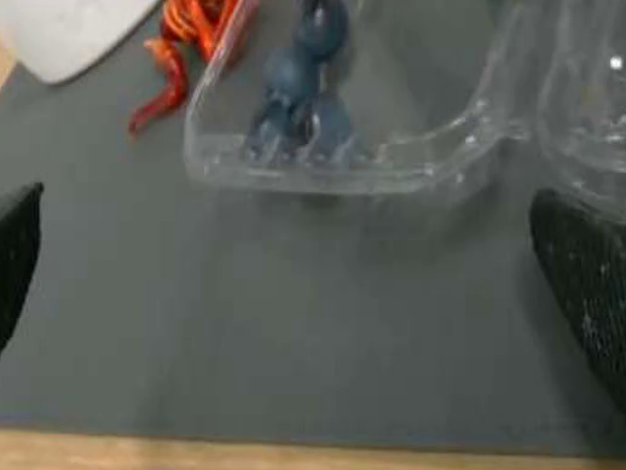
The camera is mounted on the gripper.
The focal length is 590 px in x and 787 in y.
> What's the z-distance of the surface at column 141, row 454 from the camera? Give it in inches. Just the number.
7.1
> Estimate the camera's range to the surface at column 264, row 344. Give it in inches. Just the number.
7.0
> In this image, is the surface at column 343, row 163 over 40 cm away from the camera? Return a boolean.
False
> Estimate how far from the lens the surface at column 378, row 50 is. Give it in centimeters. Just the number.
21.7
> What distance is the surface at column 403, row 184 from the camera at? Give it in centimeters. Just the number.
17.0
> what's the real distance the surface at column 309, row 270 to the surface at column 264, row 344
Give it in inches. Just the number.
0.9
